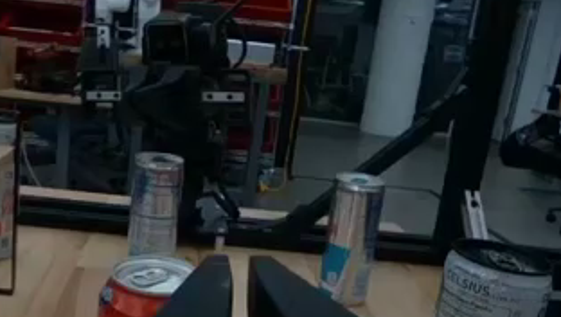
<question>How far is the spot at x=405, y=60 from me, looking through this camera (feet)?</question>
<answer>16.9ft.</answer>
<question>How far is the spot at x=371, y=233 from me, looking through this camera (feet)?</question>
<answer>2.1ft.</answer>
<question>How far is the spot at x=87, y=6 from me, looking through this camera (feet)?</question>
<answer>11.7ft.</answer>
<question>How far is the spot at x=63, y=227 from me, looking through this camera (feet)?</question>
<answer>2.4ft.</answer>
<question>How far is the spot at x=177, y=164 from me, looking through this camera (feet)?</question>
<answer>2.0ft.</answer>
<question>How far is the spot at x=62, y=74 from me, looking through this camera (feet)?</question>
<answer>9.4ft.</answer>
